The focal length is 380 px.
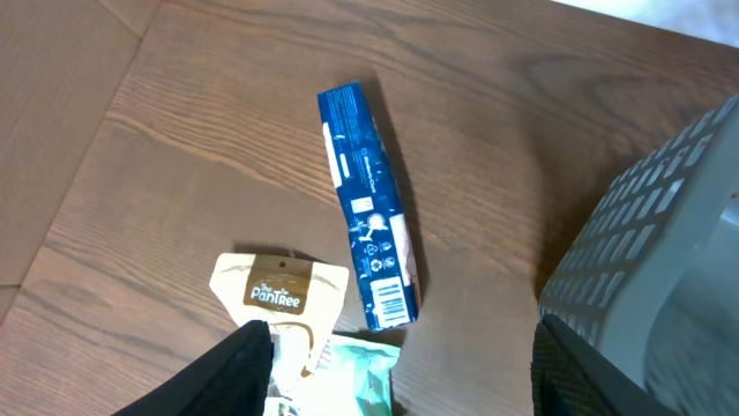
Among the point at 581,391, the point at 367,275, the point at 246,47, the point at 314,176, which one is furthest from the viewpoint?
the point at 246,47

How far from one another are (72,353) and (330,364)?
0.342m

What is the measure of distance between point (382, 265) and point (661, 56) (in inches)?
17.16

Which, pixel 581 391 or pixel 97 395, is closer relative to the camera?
pixel 581 391

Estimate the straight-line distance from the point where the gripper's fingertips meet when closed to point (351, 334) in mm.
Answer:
371

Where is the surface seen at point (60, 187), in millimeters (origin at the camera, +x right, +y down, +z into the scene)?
(-428, -29, 510)

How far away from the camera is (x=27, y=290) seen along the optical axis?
501mm

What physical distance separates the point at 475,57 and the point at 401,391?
42.4 centimetres

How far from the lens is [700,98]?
450 millimetres

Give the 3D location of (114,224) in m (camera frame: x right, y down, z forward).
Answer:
(-0.347, 0.022, 0.503)

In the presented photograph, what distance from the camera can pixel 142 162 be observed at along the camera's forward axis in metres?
0.513

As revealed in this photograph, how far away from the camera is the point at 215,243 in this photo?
0.484m

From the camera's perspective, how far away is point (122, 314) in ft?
1.579

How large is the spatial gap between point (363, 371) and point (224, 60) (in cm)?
44.9

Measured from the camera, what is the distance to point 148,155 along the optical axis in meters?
0.514

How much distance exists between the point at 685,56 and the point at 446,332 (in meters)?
0.450

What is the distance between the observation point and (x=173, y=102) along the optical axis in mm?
524

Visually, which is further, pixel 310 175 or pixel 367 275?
pixel 310 175

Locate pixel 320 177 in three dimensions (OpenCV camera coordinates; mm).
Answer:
(-66, -40, 483)

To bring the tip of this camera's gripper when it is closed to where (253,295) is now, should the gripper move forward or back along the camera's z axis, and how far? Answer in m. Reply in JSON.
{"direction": "forward", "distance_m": 0.321}

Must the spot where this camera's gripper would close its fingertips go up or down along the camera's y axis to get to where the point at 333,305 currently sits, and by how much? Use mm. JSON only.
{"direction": "down", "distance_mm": 81}

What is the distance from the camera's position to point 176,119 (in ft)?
1.703

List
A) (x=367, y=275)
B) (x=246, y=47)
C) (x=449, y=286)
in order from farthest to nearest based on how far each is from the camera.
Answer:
(x=246, y=47)
(x=449, y=286)
(x=367, y=275)

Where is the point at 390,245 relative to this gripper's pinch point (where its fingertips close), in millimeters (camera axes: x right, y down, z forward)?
(21, 4, 293)

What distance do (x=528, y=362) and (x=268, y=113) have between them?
1.609 feet

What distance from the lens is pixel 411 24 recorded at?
0.505 metres

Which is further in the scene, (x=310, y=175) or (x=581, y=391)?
(x=310, y=175)
